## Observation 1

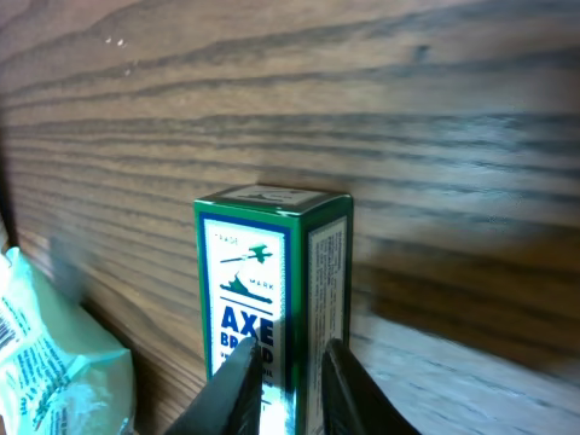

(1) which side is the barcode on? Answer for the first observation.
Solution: left
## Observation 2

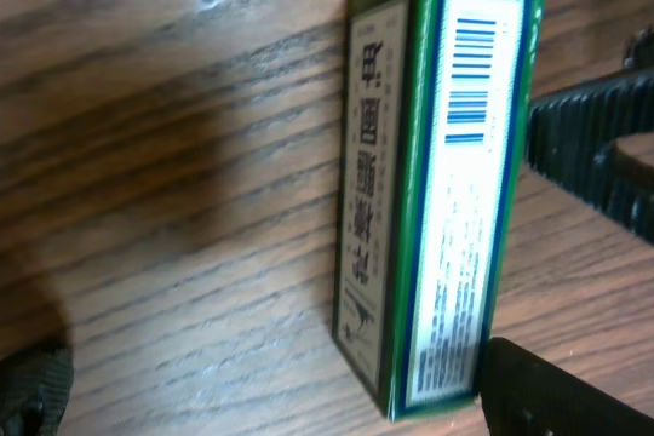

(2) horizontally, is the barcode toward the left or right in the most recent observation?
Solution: right
